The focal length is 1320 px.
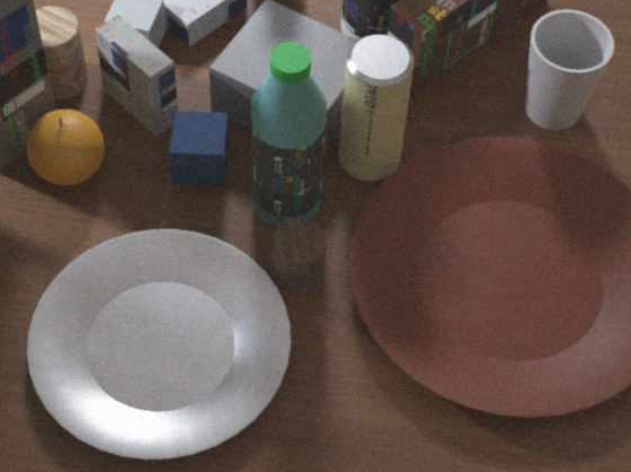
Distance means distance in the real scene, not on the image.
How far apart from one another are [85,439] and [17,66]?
0.302 metres

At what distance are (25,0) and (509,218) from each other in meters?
0.428

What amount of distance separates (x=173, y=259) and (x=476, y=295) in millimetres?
246

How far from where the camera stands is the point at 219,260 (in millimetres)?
1063

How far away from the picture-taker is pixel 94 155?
1.083 meters

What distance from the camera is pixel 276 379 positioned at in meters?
1.003

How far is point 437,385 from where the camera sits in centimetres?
100.1

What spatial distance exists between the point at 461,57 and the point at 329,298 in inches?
10.95

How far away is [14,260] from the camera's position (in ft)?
3.515

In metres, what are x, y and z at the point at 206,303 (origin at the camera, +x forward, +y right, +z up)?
(1.051, -0.087, -0.053)

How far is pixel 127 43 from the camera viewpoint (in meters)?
1.097

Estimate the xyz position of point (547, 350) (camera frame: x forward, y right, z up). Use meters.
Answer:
(1.038, 0.183, -0.090)

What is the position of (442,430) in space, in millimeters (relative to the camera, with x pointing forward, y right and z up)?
(1001, 96, -148)

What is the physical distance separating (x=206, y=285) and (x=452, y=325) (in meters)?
0.199

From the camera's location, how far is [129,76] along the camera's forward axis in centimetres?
110.8

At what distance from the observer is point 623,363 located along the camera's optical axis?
3.348ft

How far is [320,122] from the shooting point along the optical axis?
3.283ft
